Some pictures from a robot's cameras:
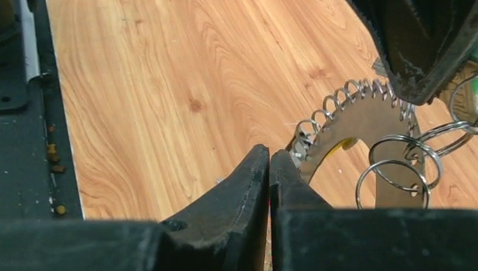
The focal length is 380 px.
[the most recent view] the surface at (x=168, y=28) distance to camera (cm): 45
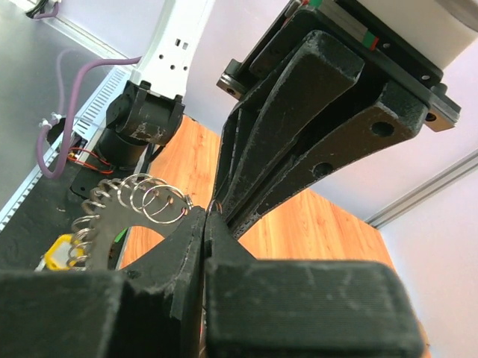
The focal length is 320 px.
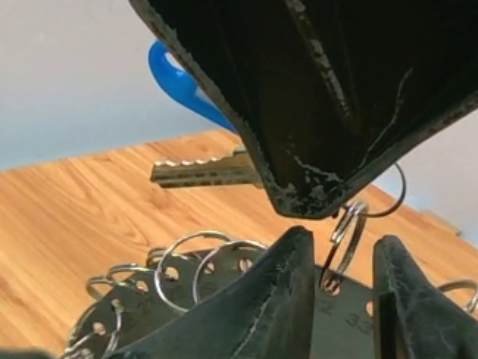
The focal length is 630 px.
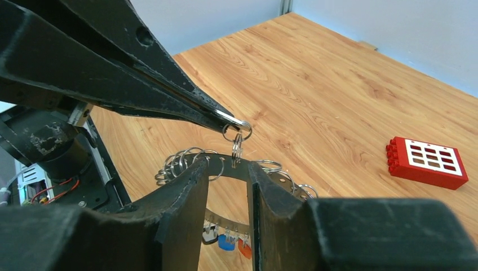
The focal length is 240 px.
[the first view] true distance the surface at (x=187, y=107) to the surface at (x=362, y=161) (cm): 19
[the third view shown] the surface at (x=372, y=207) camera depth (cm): 75
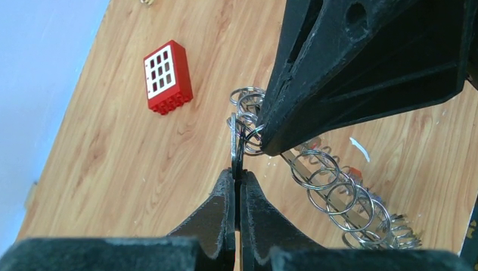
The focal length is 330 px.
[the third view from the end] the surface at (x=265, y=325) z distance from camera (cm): 9
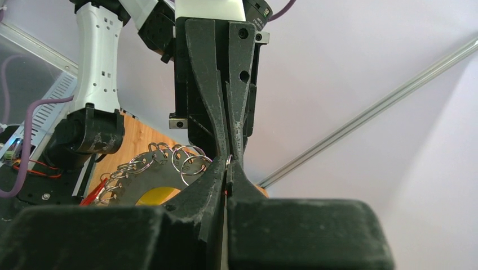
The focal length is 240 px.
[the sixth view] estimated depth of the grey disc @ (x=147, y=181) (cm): 16
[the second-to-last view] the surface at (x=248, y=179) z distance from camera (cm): 13
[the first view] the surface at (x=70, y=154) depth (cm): 33
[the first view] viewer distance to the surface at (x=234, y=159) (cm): 37
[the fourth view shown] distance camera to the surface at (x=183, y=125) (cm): 48
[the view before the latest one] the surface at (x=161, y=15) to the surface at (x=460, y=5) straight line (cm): 58
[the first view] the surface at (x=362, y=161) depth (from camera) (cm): 40
